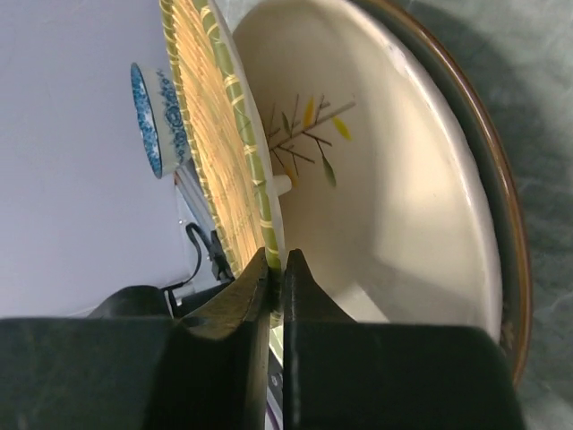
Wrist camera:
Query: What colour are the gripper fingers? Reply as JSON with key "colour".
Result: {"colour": "black"}
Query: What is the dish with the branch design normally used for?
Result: serving or holding food
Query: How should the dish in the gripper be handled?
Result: grip its rim gently but firmly
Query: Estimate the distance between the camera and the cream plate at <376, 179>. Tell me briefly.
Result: Estimated at 12.2cm.
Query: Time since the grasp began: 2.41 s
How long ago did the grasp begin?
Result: 2.41 s
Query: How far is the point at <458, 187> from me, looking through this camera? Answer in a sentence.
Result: The point at <458, 187> sits about 9.0cm away.
